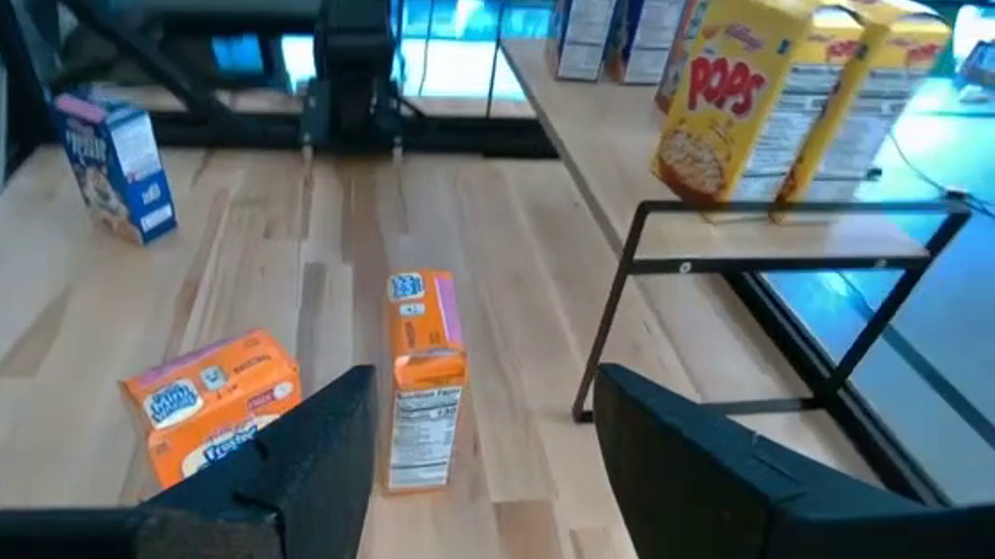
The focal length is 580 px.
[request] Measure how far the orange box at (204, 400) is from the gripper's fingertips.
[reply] about 19.0 cm
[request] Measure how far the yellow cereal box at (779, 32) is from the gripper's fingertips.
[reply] about 29.6 cm
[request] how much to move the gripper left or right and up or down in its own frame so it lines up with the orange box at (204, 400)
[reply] left: 11.6 cm, then down: 8.1 cm
